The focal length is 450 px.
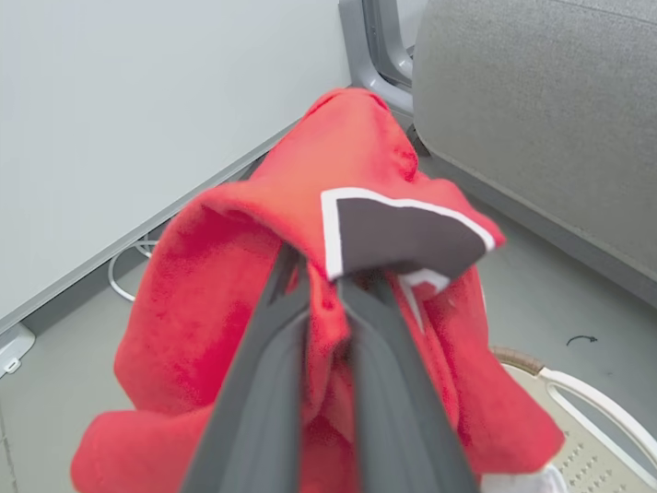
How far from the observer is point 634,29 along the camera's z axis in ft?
1.06

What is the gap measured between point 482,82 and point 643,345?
345 millimetres

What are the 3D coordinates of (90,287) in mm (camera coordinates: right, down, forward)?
(-374, 64, 725)

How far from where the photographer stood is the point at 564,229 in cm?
48.8

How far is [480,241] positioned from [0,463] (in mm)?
710

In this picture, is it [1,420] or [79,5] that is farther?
[1,420]

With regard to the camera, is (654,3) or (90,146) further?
(90,146)

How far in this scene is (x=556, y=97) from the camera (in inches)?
15.27

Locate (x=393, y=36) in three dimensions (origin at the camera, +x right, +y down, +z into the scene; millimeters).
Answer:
(118, -381, 780)

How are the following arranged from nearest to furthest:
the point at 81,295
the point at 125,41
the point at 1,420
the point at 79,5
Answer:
the point at 79,5 < the point at 125,41 < the point at 1,420 < the point at 81,295

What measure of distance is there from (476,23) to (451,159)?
0.583ft

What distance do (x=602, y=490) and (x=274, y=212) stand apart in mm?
407

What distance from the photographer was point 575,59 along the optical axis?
0.36 metres

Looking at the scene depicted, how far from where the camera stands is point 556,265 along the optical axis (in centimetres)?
58.2

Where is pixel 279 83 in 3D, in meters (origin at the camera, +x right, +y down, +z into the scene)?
(-0.076, -0.258, 0.691)

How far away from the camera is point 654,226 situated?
0.38m

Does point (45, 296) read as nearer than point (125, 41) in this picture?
No

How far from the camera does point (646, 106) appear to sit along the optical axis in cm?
33.1

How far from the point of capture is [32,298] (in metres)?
0.63

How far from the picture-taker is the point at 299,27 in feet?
2.16

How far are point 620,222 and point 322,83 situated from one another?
0.51 meters

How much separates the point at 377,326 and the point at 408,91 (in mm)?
793

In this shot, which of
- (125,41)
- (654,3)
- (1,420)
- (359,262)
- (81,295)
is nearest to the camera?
(359,262)
